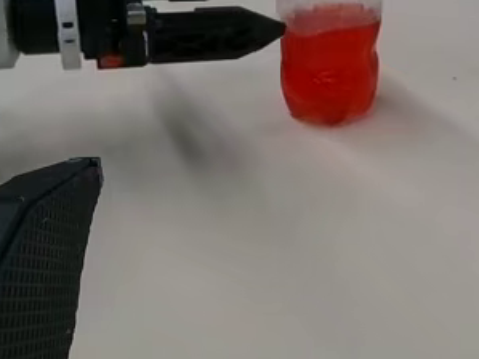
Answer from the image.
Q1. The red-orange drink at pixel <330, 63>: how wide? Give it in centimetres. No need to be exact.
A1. 6

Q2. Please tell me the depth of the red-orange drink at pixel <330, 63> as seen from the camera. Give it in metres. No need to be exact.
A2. 0.40

